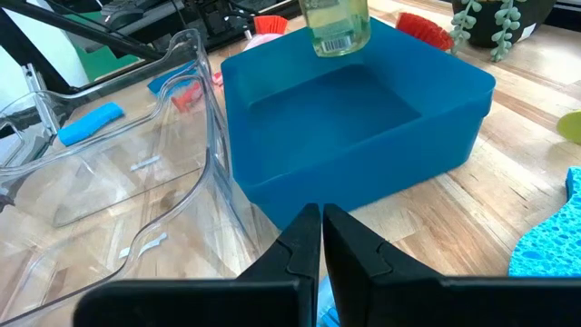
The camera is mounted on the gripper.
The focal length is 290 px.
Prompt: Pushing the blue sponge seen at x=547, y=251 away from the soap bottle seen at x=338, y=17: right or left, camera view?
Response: right

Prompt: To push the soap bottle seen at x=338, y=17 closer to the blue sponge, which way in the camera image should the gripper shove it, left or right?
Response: right

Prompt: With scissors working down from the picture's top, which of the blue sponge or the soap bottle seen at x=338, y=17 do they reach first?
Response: the soap bottle

